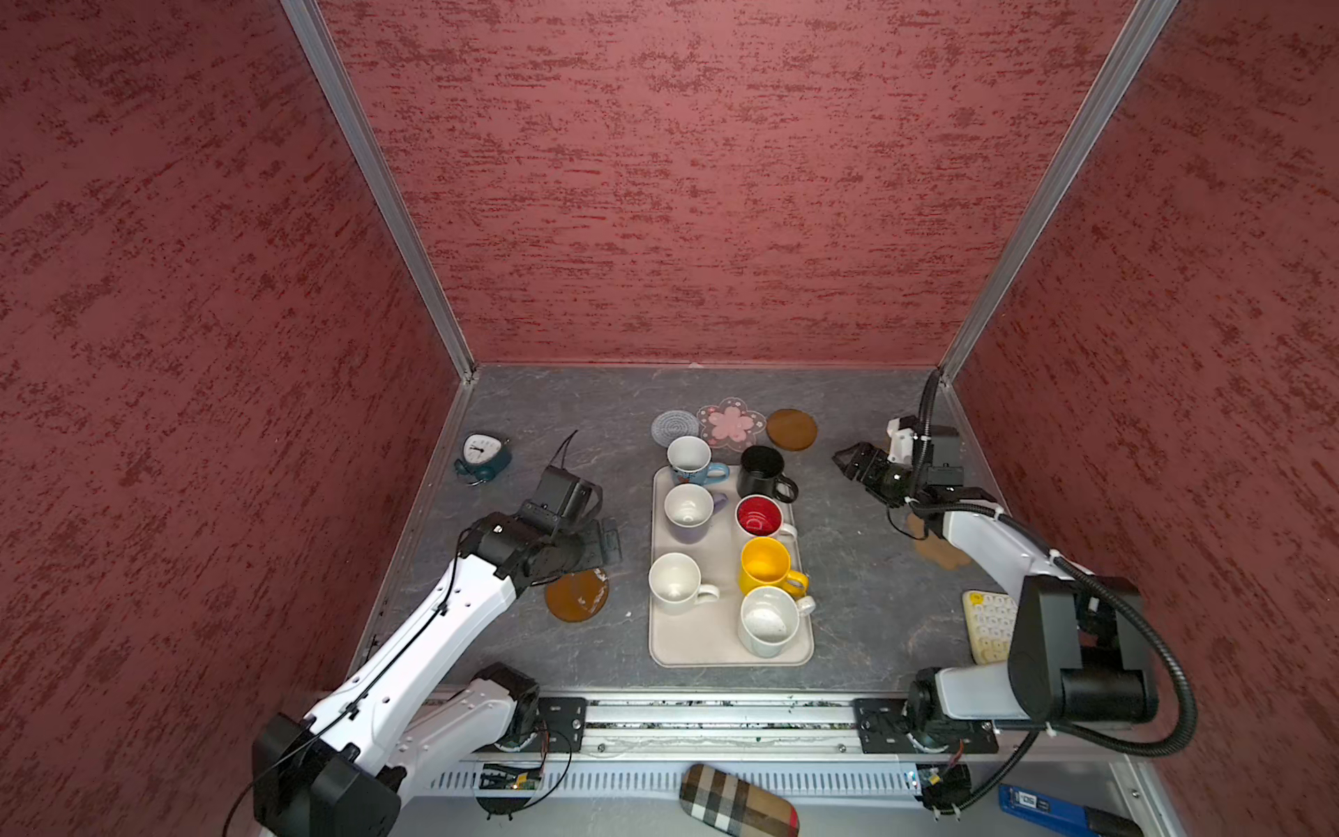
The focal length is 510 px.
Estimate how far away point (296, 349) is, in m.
0.73
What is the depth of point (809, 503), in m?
1.01
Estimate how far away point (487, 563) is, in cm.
51.4
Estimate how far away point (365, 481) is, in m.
0.89
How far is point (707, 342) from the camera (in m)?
1.21
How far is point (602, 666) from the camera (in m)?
0.82
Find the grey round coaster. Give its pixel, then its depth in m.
(667, 426), 1.119 m
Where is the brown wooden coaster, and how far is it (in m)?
(792, 430), 1.117 m
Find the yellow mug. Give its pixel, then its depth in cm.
(764, 562), 89.5 cm
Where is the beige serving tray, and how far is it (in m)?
(734, 590), 0.877 m
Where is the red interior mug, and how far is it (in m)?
(757, 515), 0.956 m
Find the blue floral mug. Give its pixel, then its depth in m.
(688, 455), 1.002 m
